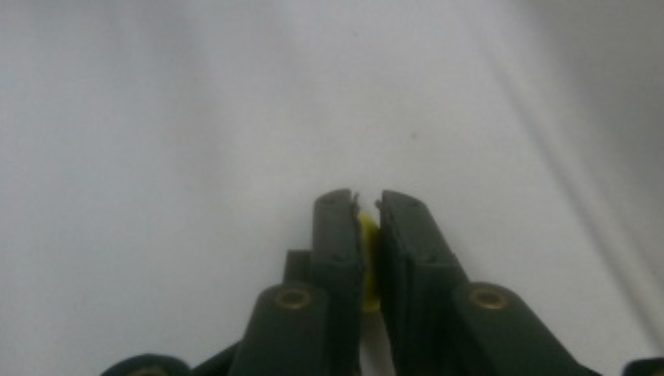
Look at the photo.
- From where this photo was taken, how far away is the surface at (180, 80) in cm?
- 13 cm
- How long would a straight line from the surface at (164, 276) to the surface at (180, 80) be in cm?
- 6 cm
- Camera distance of the surface at (254, 236) in cm?
- 12 cm
